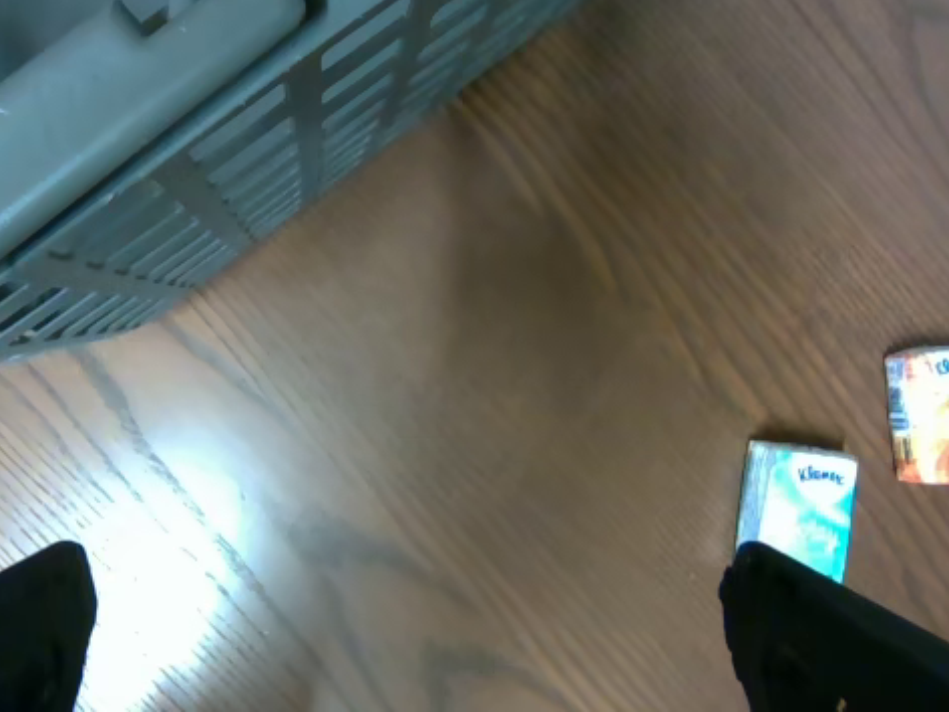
<question>Tell me how much farther the gripper must advance to line up with the snack bag near (945, 379). Answer in mm.</question>
<answer>242 millimetres</answer>
<question>Camera view: the snack bag near (945, 379) left or right of the gripper?</question>
<answer>right</answer>
